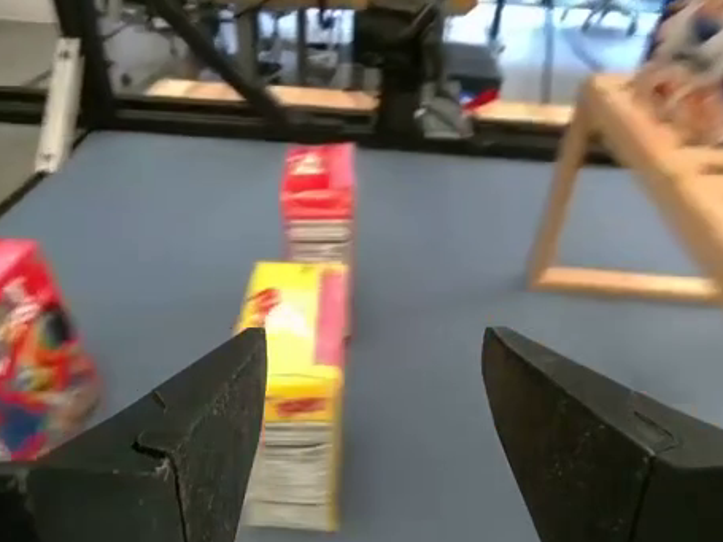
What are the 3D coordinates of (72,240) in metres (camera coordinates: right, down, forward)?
(-0.253, -0.026, 0.441)

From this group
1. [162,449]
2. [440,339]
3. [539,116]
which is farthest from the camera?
[539,116]

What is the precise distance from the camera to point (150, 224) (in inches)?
18.38

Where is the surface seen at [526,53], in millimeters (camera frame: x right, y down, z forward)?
(1154, -1525, 3659)

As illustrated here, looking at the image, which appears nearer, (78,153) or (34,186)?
(34,186)

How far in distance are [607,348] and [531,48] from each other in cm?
391.7

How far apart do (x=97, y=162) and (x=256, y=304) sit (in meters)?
0.44

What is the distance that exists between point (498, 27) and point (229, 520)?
443.4cm

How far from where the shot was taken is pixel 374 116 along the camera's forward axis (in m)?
0.62

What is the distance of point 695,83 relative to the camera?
25.2cm

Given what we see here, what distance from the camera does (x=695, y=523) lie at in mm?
54

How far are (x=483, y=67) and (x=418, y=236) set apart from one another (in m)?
1.78

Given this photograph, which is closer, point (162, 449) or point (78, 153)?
point (162, 449)

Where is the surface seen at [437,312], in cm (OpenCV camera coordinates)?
(5.8, 3.1, 40.0)

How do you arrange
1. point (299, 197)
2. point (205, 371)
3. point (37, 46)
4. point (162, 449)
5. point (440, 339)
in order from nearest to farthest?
1. point (162, 449)
2. point (205, 371)
3. point (299, 197)
4. point (440, 339)
5. point (37, 46)

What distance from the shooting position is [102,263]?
0.42 m

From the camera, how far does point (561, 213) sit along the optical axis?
15.16 inches

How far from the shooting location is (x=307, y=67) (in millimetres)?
2737

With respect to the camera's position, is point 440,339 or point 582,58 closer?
point 440,339

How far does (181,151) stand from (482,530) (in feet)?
1.60

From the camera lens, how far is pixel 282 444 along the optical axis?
0.21 meters

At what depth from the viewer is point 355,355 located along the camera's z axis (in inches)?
14.23

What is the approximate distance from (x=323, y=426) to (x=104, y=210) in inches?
14.88
